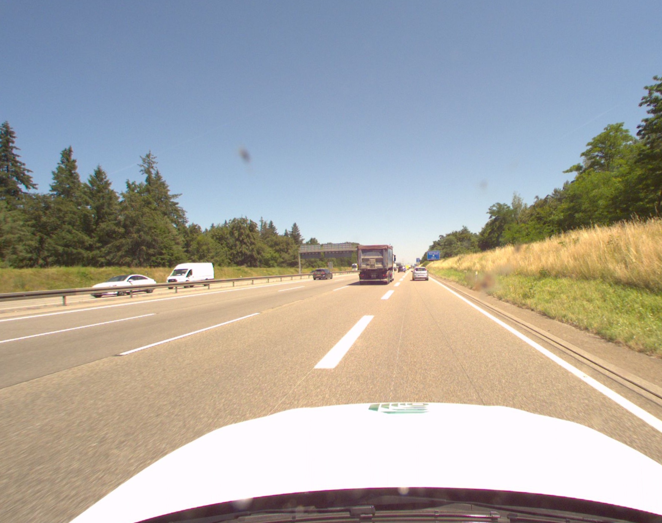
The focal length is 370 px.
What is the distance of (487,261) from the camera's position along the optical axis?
99.1 ft

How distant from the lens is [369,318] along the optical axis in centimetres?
1111

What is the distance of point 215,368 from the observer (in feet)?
19.9

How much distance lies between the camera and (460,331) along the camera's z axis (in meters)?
8.01

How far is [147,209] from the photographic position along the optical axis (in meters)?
78.9

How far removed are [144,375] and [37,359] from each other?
282 cm

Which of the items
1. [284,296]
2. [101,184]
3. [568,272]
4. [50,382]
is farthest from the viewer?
[101,184]

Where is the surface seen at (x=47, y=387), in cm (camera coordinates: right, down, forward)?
(-358, 162, 552)

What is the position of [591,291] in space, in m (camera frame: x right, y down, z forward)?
(7.71, 0.88, 9.74)

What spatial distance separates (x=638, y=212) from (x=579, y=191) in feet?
23.3

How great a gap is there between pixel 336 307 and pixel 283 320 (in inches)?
141

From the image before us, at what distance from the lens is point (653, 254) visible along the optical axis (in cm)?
857

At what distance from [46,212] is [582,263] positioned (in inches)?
3810

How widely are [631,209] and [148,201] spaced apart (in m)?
85.2

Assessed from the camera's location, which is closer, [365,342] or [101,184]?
[365,342]

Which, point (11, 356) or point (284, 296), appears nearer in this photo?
point (11, 356)

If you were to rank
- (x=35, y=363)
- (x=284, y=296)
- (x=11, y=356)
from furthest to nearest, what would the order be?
(x=284, y=296)
(x=11, y=356)
(x=35, y=363)

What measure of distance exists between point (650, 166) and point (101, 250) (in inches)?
3194

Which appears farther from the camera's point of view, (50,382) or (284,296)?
(284,296)

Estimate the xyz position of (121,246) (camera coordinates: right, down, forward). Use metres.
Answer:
(-36.33, -2.67, 74.11)

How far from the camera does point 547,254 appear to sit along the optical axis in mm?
16516

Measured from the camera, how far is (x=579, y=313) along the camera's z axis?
8335 mm

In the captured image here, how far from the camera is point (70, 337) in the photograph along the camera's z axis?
978cm
